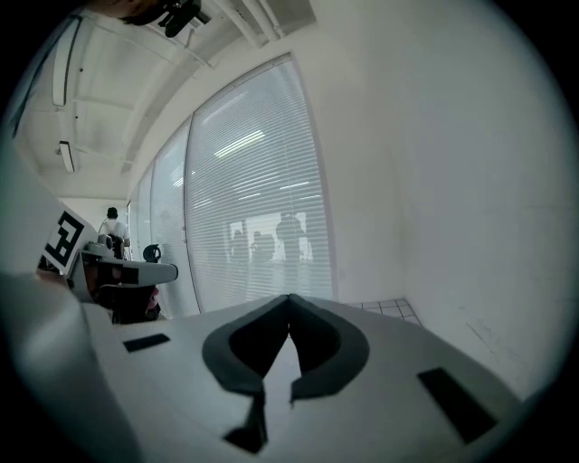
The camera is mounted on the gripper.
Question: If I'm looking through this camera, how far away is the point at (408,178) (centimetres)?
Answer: 34.4

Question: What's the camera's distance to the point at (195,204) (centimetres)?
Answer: 88.6

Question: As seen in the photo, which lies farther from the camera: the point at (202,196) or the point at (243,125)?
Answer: point at (202,196)

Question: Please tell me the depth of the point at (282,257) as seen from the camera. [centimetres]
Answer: 63.5

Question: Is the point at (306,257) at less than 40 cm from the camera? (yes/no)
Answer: no

